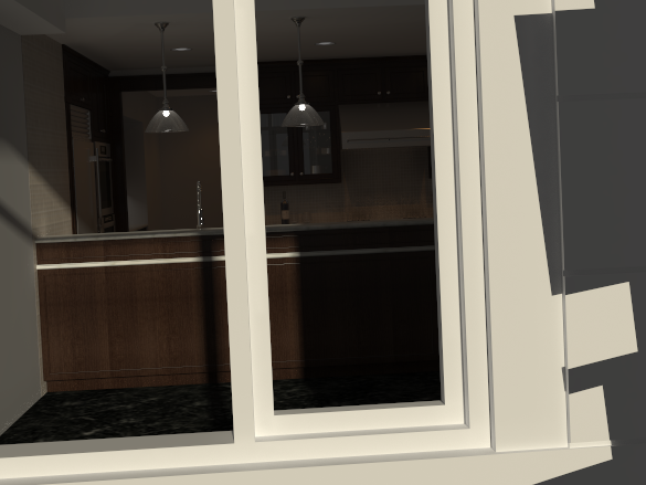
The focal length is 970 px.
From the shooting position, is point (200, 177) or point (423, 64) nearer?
point (423, 64)

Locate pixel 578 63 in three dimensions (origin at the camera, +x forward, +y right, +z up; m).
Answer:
(2.95, 0.78, 0.54)

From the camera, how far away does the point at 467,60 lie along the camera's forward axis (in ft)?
9.83

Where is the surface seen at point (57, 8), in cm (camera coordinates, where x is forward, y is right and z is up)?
(639, -175, 155)

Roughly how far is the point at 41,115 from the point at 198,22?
4.36 ft

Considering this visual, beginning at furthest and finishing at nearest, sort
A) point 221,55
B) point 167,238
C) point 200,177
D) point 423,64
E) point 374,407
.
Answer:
1. point 200,177
2. point 423,64
3. point 167,238
4. point 374,407
5. point 221,55

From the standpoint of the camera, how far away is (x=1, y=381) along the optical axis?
19.2 feet

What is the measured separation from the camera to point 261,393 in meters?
3.09

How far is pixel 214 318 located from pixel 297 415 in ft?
12.6

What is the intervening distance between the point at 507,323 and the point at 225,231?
2.99ft

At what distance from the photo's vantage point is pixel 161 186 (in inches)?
535

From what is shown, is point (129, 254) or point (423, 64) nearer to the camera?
point (129, 254)

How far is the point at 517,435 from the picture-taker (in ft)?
9.97

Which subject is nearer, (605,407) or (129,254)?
(605,407)

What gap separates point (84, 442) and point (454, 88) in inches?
63.7

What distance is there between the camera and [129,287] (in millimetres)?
6837

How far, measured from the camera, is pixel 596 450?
3.04m

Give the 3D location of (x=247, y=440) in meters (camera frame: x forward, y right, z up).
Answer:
(3.04, -0.23, -0.61)

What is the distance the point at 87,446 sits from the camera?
307 centimetres

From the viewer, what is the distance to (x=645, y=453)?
306 centimetres

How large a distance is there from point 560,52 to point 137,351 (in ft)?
15.2

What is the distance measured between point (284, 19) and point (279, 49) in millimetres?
1728

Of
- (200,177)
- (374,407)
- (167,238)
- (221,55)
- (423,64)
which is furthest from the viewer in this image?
(200,177)
